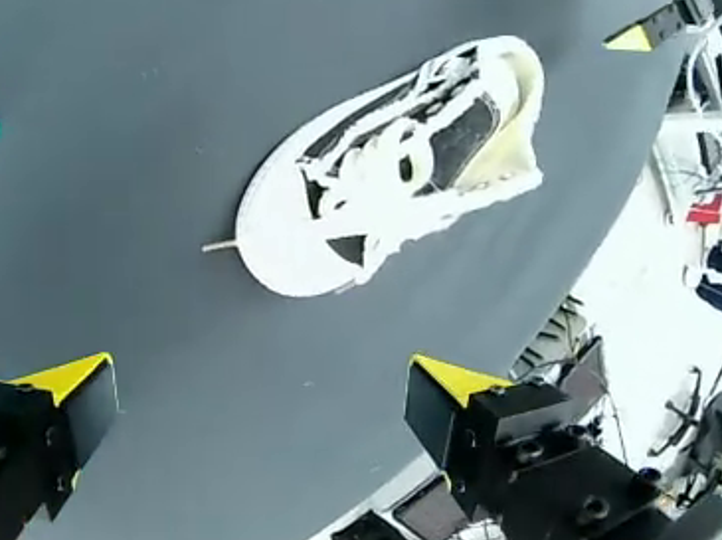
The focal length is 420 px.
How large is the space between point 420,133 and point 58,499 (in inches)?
8.58

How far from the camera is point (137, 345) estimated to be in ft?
0.875

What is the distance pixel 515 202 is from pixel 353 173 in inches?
7.57

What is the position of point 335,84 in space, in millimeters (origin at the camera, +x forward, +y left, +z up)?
(276, 14, 131)

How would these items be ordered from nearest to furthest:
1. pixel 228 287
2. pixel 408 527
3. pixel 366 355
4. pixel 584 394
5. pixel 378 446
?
pixel 228 287, pixel 366 355, pixel 378 446, pixel 408 527, pixel 584 394

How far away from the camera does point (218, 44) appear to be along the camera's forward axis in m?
0.243

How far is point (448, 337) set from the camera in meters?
0.354

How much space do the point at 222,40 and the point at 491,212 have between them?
9.92 inches

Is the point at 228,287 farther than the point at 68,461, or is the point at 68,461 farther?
the point at 228,287

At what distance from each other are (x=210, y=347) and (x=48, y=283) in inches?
5.05

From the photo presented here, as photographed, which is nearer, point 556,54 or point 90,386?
point 90,386

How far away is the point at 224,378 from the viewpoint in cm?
29.5

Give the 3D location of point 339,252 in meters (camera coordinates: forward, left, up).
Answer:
(0.244, 0.013, 0.010)

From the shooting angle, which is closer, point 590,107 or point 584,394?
point 590,107

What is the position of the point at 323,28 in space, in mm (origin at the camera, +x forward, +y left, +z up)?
(265, 20, 172)

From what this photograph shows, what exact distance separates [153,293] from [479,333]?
0.273 metres

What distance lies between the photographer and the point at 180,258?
0.265 metres

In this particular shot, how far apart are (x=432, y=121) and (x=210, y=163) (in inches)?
5.80

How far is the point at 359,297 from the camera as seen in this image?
31.6cm

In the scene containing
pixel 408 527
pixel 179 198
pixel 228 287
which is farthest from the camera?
pixel 408 527

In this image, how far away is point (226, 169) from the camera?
263 millimetres

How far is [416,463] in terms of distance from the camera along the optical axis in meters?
1.067

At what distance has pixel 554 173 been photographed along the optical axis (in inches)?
14.34
